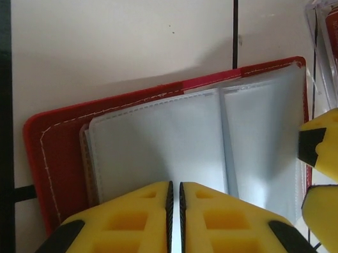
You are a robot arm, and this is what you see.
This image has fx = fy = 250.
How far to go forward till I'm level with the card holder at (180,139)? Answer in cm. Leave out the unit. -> 1.6
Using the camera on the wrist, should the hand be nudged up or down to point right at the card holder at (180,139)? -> up
